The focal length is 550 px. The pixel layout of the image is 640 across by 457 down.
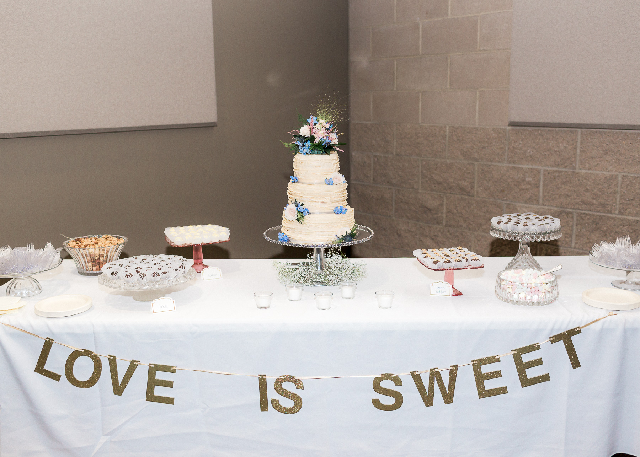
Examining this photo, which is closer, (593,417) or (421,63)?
(593,417)

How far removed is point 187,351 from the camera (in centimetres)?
184

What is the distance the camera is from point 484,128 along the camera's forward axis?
3295mm

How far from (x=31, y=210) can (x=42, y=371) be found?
1081 millimetres

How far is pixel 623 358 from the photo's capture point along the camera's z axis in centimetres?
182

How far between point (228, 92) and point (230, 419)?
203 cm

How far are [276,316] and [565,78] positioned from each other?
6.92 ft

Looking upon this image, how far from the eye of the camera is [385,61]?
145 inches

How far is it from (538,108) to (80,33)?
2397 mm

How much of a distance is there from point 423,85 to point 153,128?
1.69m

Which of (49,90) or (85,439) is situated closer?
(85,439)

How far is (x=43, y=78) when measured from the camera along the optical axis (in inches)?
101

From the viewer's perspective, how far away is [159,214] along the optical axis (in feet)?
10.2

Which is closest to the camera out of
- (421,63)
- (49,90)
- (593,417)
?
(593,417)

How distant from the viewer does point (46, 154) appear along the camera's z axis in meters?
2.66

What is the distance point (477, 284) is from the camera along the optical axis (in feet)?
6.87

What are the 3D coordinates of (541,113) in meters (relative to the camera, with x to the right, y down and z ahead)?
(1.22, -0.63, 3.04)

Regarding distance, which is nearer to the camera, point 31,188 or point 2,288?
point 2,288

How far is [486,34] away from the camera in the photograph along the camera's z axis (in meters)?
3.16

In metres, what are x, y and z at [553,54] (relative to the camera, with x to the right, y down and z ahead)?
(1.24, -0.93, 2.94)

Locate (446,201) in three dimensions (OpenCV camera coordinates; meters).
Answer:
(0.81, -0.17, 3.56)

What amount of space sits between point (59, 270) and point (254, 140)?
1500 millimetres

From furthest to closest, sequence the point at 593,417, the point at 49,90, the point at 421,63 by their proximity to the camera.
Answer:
the point at 421,63 > the point at 49,90 > the point at 593,417
